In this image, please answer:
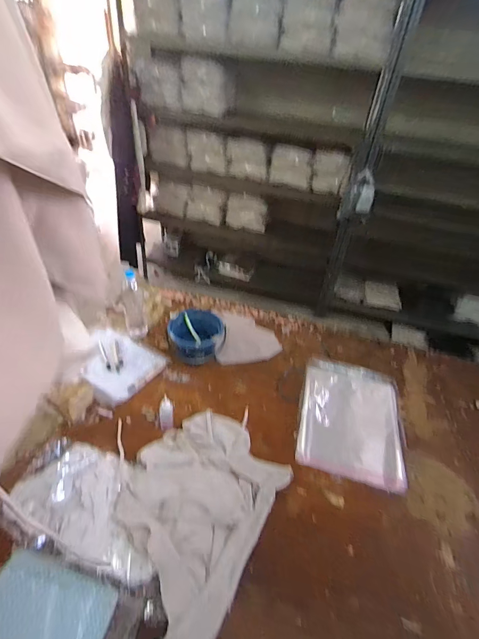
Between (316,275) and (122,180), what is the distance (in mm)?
1452

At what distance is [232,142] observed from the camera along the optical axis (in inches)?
84.88

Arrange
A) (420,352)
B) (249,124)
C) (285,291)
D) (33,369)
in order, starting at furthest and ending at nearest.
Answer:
(285,291), (249,124), (420,352), (33,369)

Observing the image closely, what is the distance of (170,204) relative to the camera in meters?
2.53

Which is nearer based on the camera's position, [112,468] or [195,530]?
[195,530]

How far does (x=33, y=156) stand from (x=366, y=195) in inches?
74.65

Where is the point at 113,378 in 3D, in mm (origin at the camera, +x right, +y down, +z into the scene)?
(-423, 198, 1136)

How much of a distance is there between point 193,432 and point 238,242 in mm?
1820

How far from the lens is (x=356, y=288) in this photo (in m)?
2.69

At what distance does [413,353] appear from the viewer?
1.33 metres

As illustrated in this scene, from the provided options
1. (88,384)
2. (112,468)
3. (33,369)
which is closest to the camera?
(33,369)

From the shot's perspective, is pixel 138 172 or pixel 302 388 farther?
pixel 138 172

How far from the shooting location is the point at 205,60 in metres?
1.91

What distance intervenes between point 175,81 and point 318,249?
53.10 inches

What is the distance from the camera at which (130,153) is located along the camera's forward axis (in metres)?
2.14

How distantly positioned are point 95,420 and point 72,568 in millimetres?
381

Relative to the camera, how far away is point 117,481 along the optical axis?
2.749 ft

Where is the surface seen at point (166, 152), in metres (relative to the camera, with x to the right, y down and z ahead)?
(-0.503, -1.150, 2.322)

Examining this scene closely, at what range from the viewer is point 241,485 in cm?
86.9

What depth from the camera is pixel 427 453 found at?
1.07 m

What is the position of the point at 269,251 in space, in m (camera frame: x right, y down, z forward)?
(0.219, -0.504, 2.512)

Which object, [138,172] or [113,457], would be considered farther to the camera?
[138,172]

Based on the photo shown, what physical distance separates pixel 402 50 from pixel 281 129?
0.69 m
